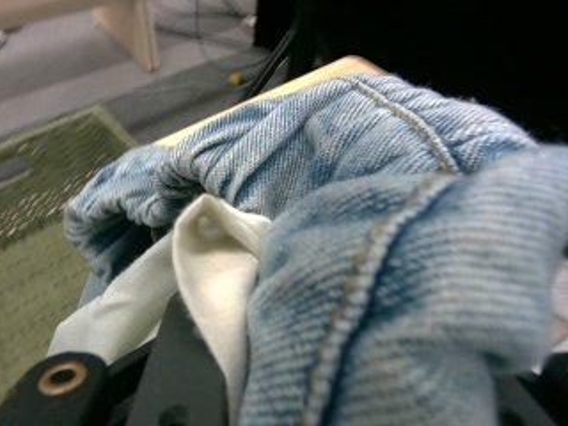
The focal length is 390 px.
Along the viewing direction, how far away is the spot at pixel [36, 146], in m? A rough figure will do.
About 0.37 m.
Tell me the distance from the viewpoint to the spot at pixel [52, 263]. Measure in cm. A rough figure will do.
About 41 cm.
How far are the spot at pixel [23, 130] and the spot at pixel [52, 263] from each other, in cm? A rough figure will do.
Roughly 133 cm.
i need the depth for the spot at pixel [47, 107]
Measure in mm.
Its depth is about 1529 mm.
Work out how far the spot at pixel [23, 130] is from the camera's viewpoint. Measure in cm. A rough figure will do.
Around 143 cm.
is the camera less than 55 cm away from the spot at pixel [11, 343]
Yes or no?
Yes
